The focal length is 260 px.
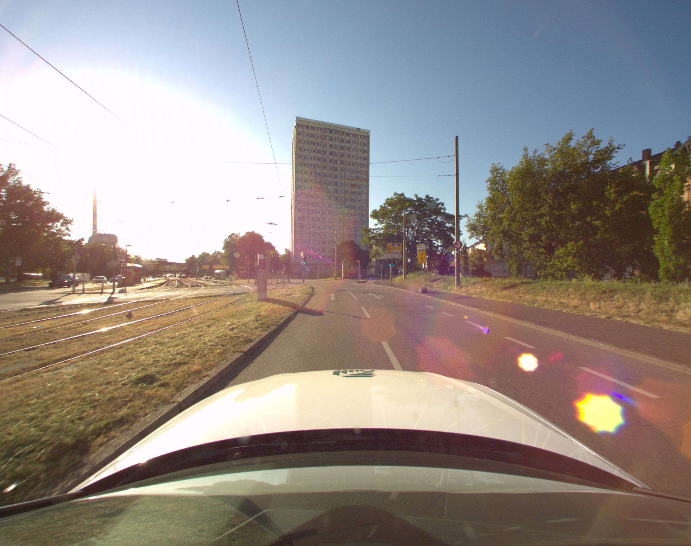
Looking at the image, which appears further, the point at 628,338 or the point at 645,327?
the point at 645,327

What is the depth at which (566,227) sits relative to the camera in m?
19.8

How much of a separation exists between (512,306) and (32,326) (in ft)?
52.0

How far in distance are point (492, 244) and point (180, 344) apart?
26.9 m

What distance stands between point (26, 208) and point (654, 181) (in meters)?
67.9

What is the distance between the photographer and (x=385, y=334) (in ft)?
20.9

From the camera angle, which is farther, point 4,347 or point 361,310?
point 361,310

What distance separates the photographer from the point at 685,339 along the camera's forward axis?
5291 millimetres

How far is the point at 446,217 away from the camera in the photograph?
5136 centimetres

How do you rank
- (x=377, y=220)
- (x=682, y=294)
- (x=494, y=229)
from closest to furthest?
1. (x=682, y=294)
2. (x=494, y=229)
3. (x=377, y=220)

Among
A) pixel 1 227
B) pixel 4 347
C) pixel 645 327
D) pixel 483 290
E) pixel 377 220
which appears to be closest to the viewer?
pixel 4 347

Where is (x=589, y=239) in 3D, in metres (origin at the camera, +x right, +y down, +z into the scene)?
(15.48, -2.06, 16.71)

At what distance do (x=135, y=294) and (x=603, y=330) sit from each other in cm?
2610

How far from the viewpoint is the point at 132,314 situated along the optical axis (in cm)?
928

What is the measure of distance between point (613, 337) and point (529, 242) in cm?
1621

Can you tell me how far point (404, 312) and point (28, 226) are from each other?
183 ft

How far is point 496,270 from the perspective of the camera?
5630 centimetres

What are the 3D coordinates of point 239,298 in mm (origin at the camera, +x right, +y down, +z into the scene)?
(-7036, 1678, 16446)

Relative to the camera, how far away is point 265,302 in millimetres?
12410

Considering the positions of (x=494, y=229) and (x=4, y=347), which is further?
(x=494, y=229)

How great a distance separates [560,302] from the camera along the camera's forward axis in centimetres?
999

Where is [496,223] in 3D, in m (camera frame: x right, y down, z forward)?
(13.23, -4.33, 23.37)

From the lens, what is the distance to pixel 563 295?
10.6 meters
